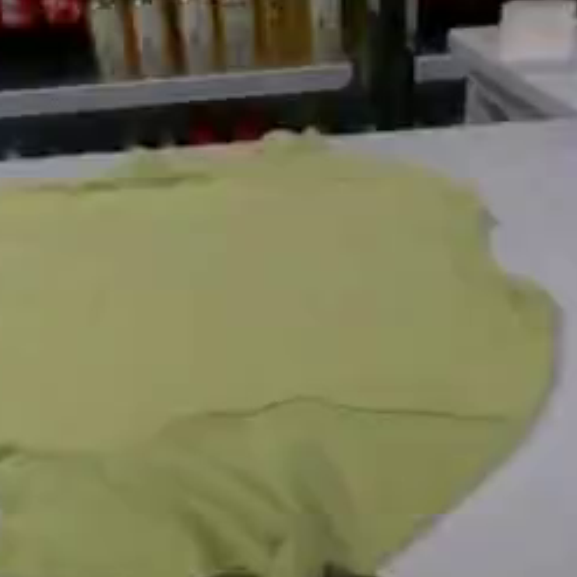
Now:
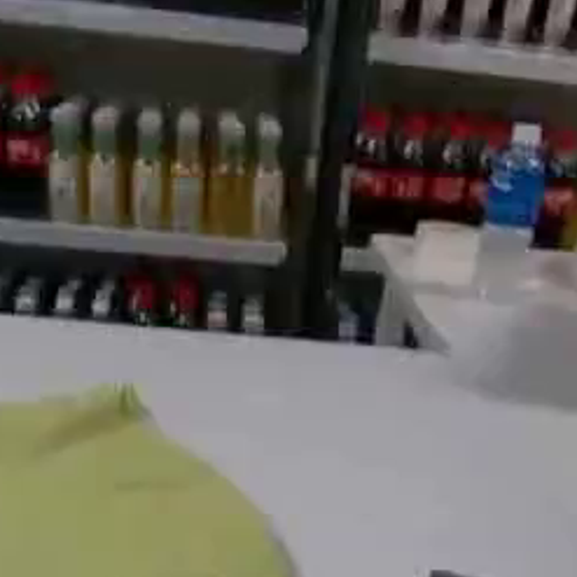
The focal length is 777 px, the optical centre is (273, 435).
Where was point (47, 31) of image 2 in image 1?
out of view
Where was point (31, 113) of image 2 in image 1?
out of view
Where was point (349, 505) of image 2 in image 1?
[544, 261]
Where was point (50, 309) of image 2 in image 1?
hidden
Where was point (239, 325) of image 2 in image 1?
hidden
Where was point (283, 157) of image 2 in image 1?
out of view
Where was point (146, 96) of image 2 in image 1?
out of view
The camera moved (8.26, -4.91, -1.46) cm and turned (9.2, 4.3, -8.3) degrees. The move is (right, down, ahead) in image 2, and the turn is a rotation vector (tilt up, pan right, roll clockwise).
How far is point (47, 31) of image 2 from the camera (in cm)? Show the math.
In image 1: out of view, so can't triangulate
Depth ≈ 153.2 cm
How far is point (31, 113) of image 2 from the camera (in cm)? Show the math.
In image 1: out of view, so can't triangulate
Depth ≈ 134.3 cm
